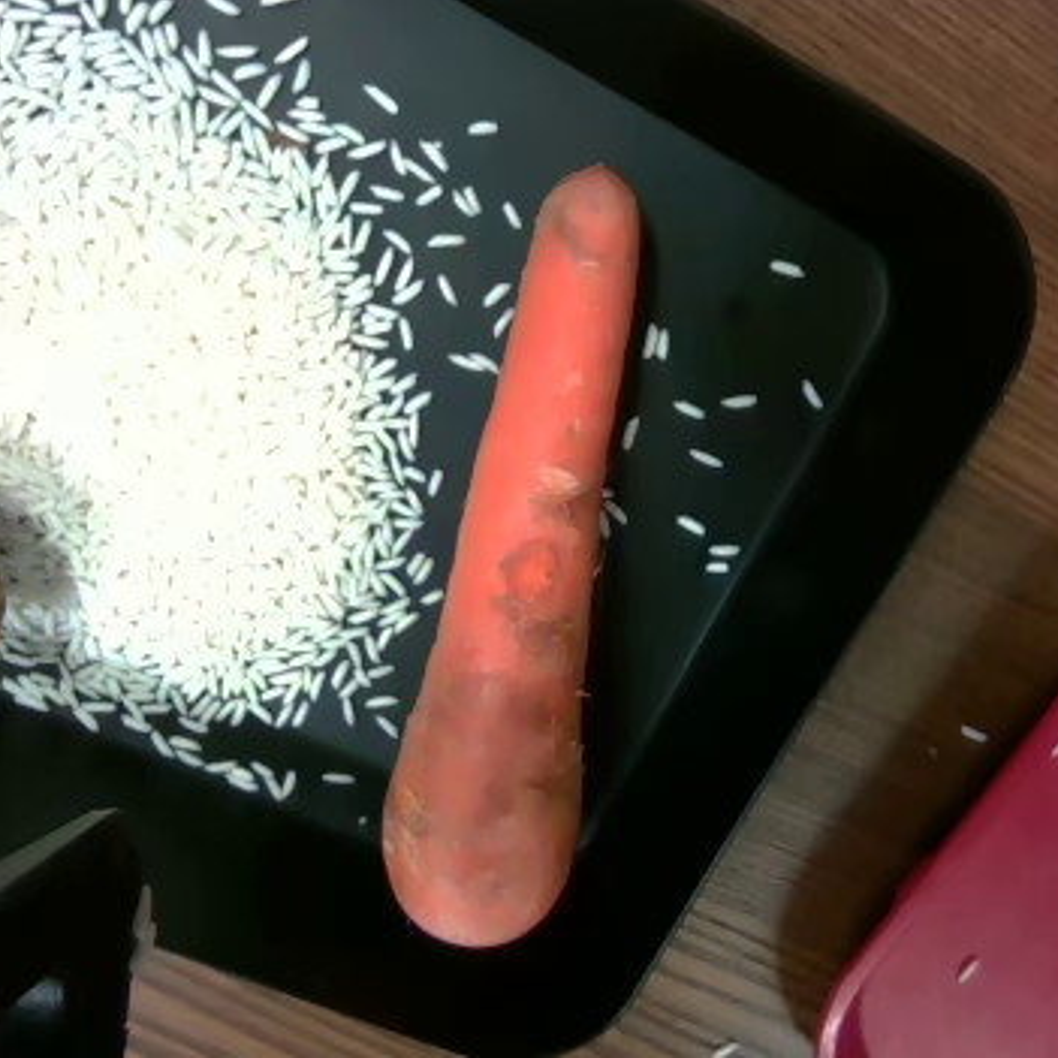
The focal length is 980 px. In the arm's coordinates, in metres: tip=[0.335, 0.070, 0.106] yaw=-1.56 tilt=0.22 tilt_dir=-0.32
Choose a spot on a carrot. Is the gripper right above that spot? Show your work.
Carrot: pixel (519, 577)
Where the gripper would land: (585, 578)
Gap right in the picture ≈ -0.012 m
Gap up in the picture ≈ 0.001 m
Picture right, in the arm's axes = (cos(yaw), sin(yaw)) = (cos(-1.56), sin(-1.56)) = (0.011, -1.000)
Picture up, in the arm's axes = (-sin(yaw), cos(yaw)) = (1.000, 0.011)
Move = gap right * picture right + gap up * picture up = -0.012 * (0.011, -1.000) + 0.001 * (1.000, 0.011) = (0.001, 0.012) m
Goal = tip + move = (0.335, 0.070) + (0.001, 0.012) = (0.336, 0.082) m
Distance to move = sqrt(0.001^2 + 0.012^2) = 0.012 m
Lined up (within 0.02 m)? 0.012 < 0.02, so yes
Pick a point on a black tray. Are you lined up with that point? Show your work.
Black tray: pixel (869, 305)
Where the gripper would land: (585, 578)
Gap right in the picture ≈ 0.058 m
Gap up in the picture ≈ 0.050 m
Picture right, in the arm's axes = (cos(yaw), sin(yaw)) = (cos(-1.56), sin(-1.56)) = (0.011, -1.000)
Picture up, in the arm's axes = (-sin(yaw), cos(yaw)) = (1.000, 0.011)
Move = gap right * picture right + gap up * picture up = 0.058 * (0.011, -1.000) + 0.050 * (1.000, 0.011) = (0.051, -0.057) m
Goal = tip + move = (0.335, 0.070) + (0.051, -0.057) = (0.386, 0.013) m
Distance to move = sqrt(0.051^2 + (-0.057)^2) = 0.076 m
Lined up (within 0.02 m)? 0.076 >= 0.02, so no
